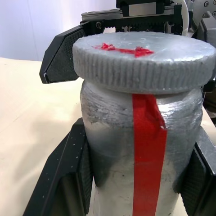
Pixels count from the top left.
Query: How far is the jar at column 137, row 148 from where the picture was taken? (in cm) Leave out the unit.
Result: 5.7
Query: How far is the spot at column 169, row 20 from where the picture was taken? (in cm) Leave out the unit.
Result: 11.5
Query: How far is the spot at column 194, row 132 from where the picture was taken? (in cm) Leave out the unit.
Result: 5.9
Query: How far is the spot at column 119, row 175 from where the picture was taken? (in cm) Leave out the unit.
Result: 6.4
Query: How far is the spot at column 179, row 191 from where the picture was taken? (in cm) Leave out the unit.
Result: 7.2
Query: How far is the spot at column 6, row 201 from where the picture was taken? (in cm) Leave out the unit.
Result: 20.9
